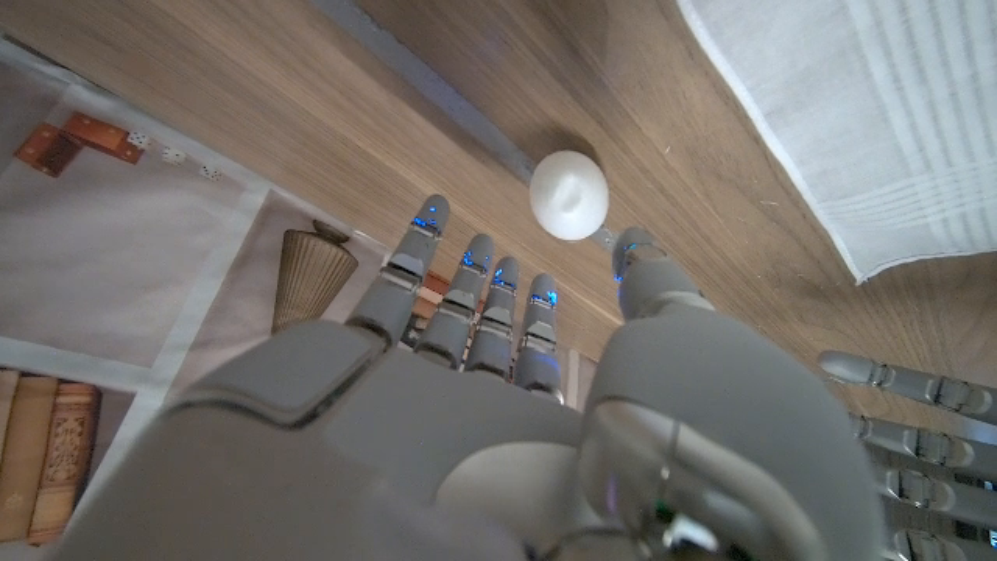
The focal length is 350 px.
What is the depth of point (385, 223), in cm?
37.0
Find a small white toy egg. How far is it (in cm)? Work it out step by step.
Pixel: (569, 197)
Endpoints: (530, 195), (609, 195)
Apparent size = 609 - 530 = 79 px
Actual size ≈ 4.3 cm
Depth = focal length * actual size / apparent size = 350 * 4.3 / 79 = 19.1 cm
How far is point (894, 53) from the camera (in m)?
0.118
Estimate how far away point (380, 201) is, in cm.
32.9
